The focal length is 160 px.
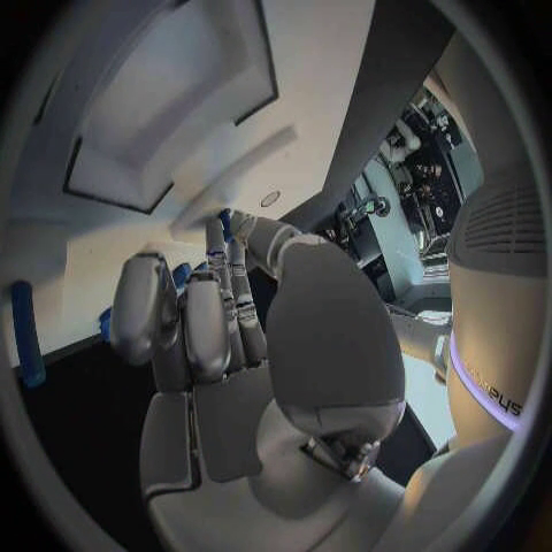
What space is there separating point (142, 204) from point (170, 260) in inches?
4.08

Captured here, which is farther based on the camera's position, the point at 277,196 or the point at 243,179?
the point at 277,196

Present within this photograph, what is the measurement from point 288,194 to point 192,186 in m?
0.123

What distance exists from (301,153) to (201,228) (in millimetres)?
102

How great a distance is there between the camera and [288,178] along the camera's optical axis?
14.2cm

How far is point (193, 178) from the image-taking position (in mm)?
77

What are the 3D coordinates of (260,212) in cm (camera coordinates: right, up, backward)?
(-1.4, 5.7, -17.1)

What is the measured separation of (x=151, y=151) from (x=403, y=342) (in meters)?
0.553

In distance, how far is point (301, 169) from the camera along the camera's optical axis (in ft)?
0.466

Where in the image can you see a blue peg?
[25,334]

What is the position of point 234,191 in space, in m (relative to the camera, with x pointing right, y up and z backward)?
(-0.029, 0.050, -0.107)

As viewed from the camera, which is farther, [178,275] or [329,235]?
[329,235]

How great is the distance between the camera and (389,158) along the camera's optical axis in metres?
1.541

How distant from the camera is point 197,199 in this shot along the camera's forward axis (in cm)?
9.4

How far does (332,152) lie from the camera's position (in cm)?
14.0

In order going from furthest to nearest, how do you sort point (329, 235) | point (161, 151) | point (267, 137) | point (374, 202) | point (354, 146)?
point (374, 202), point (329, 235), point (354, 146), point (267, 137), point (161, 151)

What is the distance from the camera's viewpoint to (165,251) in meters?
0.119

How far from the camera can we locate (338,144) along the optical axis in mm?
131
